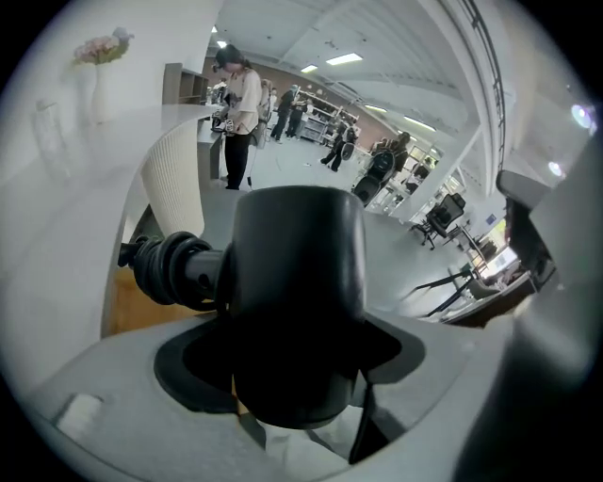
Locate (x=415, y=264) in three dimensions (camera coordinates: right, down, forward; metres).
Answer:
(1.662, 0.348, 1.684)

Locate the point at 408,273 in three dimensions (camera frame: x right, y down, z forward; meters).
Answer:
(1.373, 0.423, 1.496)

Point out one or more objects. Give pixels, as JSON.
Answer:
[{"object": "hair dryer", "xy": [296, 302]}]

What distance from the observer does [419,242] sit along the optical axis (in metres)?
2.186

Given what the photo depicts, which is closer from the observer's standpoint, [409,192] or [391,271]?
[391,271]

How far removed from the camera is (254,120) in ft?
3.580

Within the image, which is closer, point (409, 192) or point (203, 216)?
point (203, 216)

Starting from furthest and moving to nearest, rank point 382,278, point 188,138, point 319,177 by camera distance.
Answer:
point 319,177
point 382,278
point 188,138

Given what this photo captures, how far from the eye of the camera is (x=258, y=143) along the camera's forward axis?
147.1 centimetres

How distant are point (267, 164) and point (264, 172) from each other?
1.265 feet

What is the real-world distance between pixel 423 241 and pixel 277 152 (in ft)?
12.052

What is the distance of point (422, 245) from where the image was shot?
216.8cm

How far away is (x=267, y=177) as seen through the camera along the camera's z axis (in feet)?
7.158

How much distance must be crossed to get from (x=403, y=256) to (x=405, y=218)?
1.139 meters

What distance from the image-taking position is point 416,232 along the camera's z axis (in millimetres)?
2431

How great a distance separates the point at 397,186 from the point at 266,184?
232.2 cm

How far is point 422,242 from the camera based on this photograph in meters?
2.228

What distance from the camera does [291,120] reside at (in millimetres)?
3984
